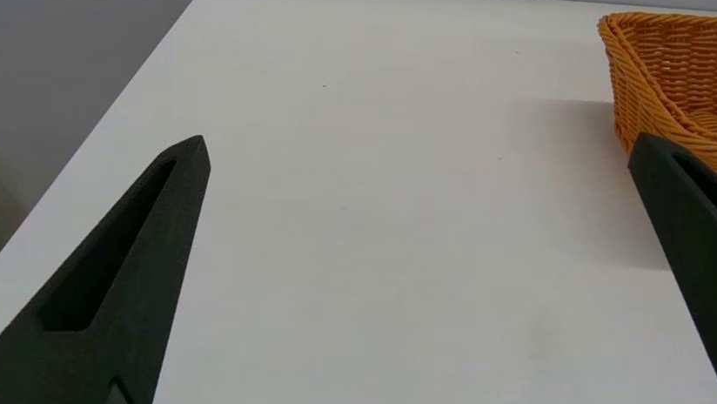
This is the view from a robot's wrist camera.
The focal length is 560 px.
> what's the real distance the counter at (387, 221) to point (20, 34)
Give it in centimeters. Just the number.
67.6
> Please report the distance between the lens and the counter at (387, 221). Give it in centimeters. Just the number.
39.3
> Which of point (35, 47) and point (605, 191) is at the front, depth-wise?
point (605, 191)
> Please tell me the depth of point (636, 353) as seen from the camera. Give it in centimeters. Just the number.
32.1
